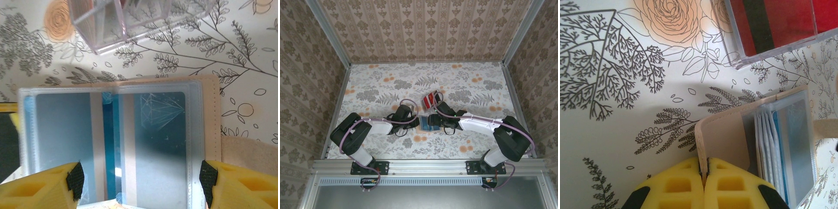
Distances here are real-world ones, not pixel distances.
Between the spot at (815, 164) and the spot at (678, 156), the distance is 169 mm.
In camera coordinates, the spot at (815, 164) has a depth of 182 mm.
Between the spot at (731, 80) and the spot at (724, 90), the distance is 9 mm.
